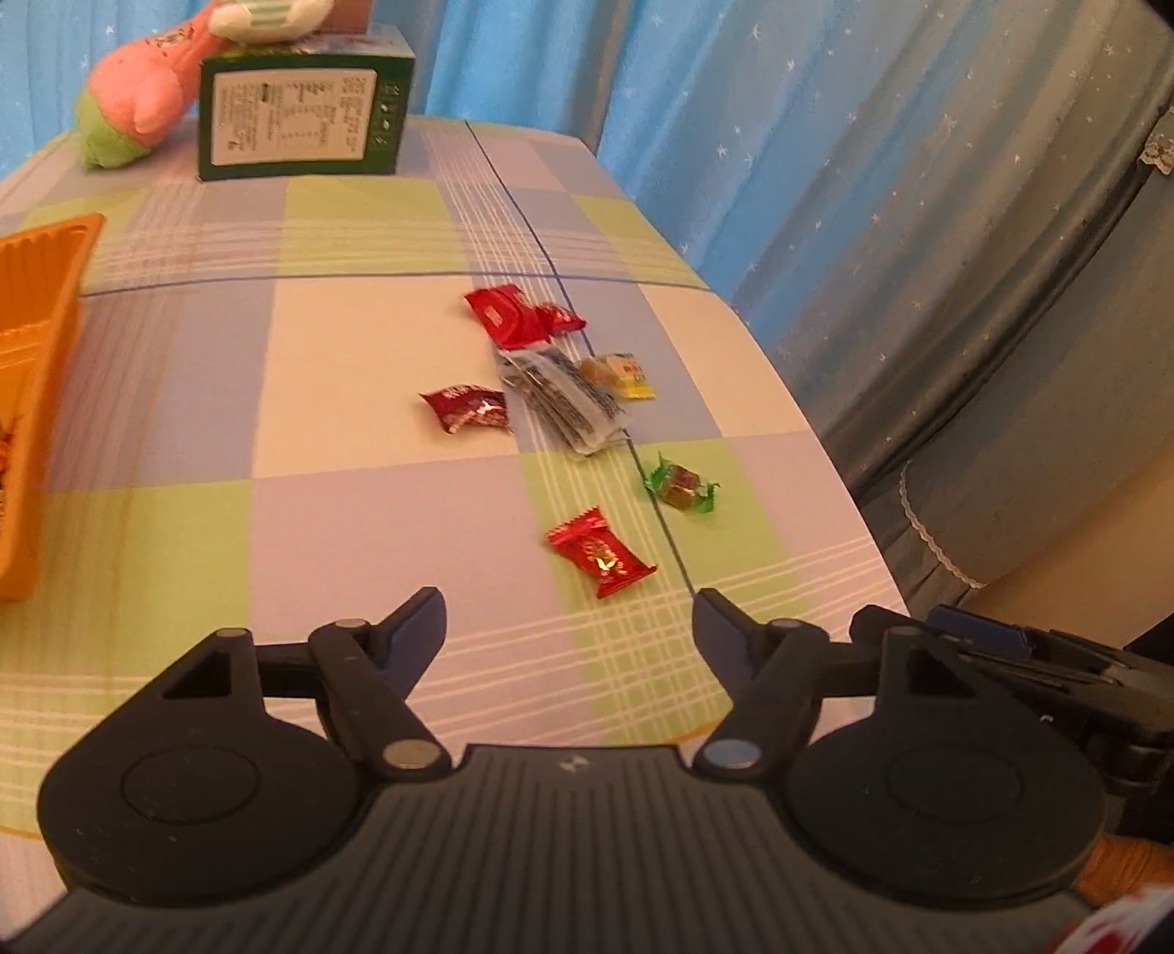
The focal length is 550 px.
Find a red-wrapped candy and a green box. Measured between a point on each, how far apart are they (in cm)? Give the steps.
Red-wrapped candy: at (585, 538), depth ≈ 27.0 cm
Green box: at (320, 104), depth ≈ 37.6 cm
Gap in the image plane ≈ 42.9 cm
Depth gap = 37.6 - 27.0 = 10.6 cm
Straight-line distance = sqrt(gap in the image plane^2 + depth gap^2) = sqrt(42.9^2 + 10.6^2) = 44.2 cm
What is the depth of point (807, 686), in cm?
7.5
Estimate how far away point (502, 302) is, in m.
0.35
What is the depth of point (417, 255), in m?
0.39
